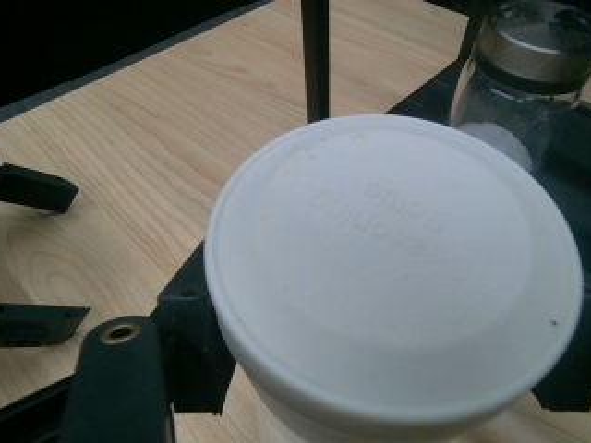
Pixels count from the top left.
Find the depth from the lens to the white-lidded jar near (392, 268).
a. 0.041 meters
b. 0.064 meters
b. 0.064 meters
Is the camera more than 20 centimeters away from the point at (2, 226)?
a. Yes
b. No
a. Yes
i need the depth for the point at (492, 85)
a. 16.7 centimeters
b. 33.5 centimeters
a. 16.7 centimeters
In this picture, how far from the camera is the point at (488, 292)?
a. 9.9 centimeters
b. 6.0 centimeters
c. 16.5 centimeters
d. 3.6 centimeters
b. 6.0 centimeters
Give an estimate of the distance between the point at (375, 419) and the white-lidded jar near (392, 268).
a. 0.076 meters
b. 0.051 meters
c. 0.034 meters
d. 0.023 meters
d. 0.023 meters
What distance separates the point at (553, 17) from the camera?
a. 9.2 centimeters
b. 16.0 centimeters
b. 16.0 centimeters
